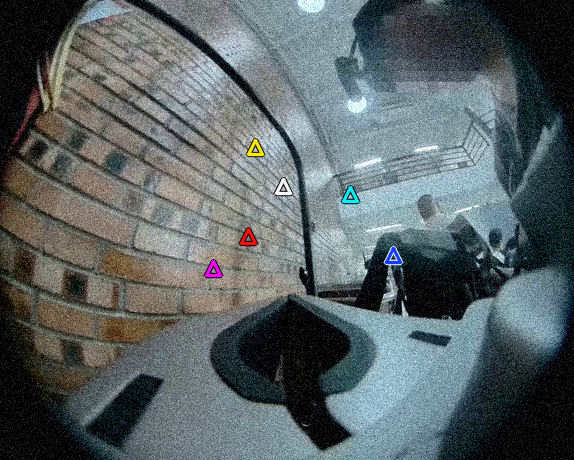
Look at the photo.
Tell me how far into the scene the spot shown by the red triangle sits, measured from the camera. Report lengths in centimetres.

46.9 cm

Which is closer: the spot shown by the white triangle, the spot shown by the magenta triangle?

the spot shown by the magenta triangle

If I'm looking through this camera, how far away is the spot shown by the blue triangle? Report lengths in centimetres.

12.0 cm

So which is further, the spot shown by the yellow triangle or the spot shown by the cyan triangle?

the spot shown by the cyan triangle

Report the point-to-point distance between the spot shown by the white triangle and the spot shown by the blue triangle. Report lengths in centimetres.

73.8 cm

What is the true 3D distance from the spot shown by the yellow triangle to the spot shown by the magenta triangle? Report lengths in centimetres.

56.5 cm

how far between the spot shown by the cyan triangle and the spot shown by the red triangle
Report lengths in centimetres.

398.4 cm

